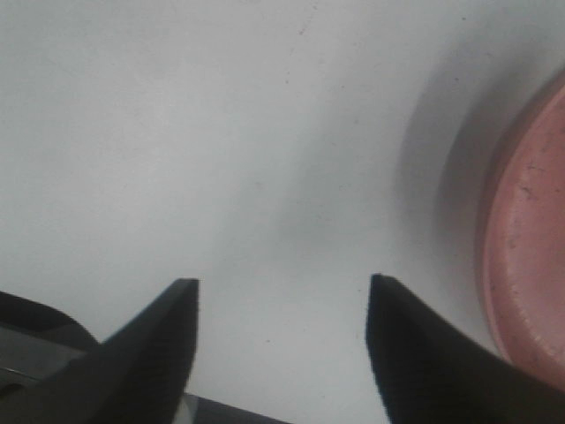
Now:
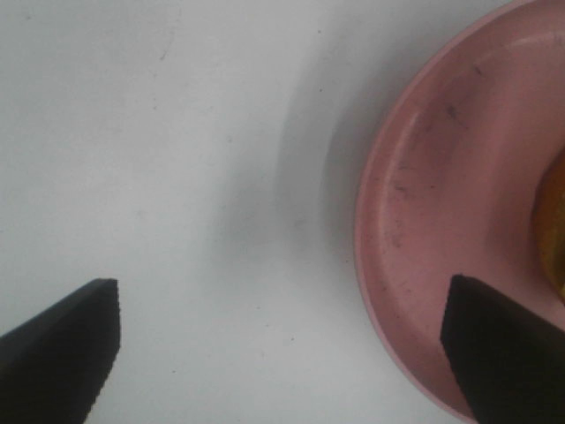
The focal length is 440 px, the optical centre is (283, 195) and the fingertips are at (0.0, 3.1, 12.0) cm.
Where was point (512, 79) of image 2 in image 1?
out of view
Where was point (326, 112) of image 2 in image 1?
[458, 102]
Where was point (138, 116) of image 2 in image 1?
[270, 88]
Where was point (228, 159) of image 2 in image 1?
[352, 140]
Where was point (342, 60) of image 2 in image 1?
[483, 50]
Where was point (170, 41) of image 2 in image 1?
[312, 15]
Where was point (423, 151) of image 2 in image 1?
[554, 153]
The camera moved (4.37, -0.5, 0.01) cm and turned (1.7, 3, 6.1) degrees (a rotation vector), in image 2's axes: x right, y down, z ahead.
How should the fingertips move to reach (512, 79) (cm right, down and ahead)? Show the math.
Same point in image 1: out of view, so can't triangulate
Estimated depth ~ 21.0 cm
Right of the camera ~ 10.8 cm
Down from the camera ~ -5.4 cm
Offset = (right, down, depth) - fingertips = (10.8, -5.4, 21.0) - (0.0, 3.1, 12.0) = (10.8, -8.5, 9.0) cm
Is that point where the fingertips would close? no
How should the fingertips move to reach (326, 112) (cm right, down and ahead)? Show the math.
Same point in image 1: (458, 102)
Lens distortion: small
With the camera's turn undone = (458, 102) rotated by (-1.7, -3, -6.1) degrees = (421, 101)
Shift in x = 421 - 326 = 95 px
Pixels from centre = 421 - 283 = 138 px
Depth = (focal length * move right - pixels from centre * move ahead) / shift = (440 * 4.37 - 138 * 0.01) / 95 = (1922.8 - 1.38) / 95 = 1921.42 / 95 = 20.2 cm
Right of the camera = (x - centre x) * depth / focal length = (326 - 283) * 20.2 / 440 = 2.0 cm
Down from the camera = (y - centre y) * depth / focal length = (112 - 195) * 20.2 / 440 = -3.8 cm
Offset = (right, down, depth) - fingertips = (2.0, -3.8, 20.2) - (0.0, 3.1, 12.0) = (2.0, -6.9, 8.2) cm
Is that point where the fingertips would close? no
